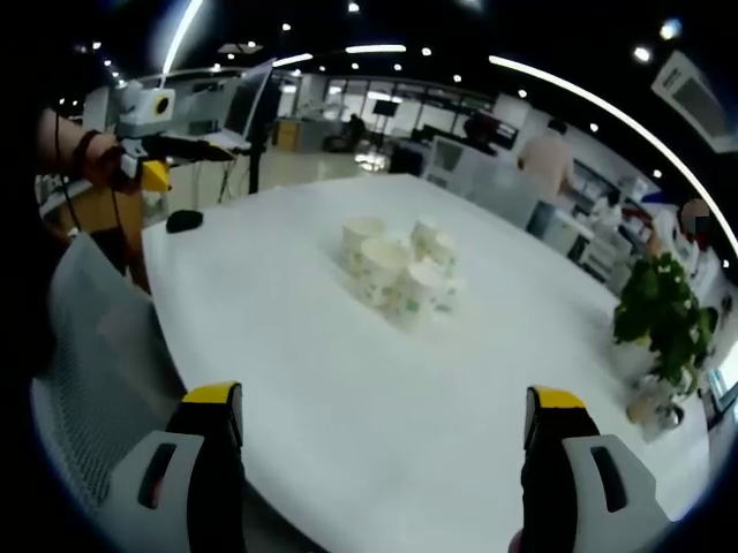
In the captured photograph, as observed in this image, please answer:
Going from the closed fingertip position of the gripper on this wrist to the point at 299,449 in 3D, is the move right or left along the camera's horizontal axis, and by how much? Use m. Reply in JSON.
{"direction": "left", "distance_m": 0.088}

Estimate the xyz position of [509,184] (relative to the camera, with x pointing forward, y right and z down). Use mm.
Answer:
(973, 601, -449)

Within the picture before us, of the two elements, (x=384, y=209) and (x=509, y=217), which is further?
(x=509, y=217)

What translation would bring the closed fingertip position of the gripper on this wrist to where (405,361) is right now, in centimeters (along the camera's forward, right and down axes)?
(17.2, 2.0, 4.7)

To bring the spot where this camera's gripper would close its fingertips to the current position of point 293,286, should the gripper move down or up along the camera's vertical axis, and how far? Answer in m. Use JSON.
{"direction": "up", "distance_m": 0.047}

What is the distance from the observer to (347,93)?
15.831 feet

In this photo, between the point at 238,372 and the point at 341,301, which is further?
the point at 341,301

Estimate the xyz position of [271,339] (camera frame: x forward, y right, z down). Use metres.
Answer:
(0.276, -0.135, 0.073)

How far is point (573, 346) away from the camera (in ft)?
1.309

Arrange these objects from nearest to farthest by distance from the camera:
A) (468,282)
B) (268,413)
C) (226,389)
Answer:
(226,389)
(268,413)
(468,282)

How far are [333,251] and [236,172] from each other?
12.030 ft

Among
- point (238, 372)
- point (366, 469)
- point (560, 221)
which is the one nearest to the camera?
point (366, 469)

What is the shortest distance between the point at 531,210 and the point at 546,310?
26.78 inches

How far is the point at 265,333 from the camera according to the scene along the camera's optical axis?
0.918ft

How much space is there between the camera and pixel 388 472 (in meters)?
0.182

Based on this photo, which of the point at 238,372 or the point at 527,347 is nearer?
the point at 238,372

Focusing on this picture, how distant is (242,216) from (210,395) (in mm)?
528

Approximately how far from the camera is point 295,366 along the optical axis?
25.6 centimetres

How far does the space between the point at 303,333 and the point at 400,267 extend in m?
0.153

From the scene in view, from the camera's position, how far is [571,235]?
201.0 centimetres

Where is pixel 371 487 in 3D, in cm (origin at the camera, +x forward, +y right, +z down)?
(16.6, -0.8, 19.2)

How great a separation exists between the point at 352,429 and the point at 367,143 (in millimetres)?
6005

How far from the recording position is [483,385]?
0.290 meters

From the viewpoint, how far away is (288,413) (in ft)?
0.688

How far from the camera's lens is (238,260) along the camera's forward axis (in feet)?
1.222

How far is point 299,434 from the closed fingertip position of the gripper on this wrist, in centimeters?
14.7

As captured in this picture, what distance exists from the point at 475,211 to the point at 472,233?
313 millimetres
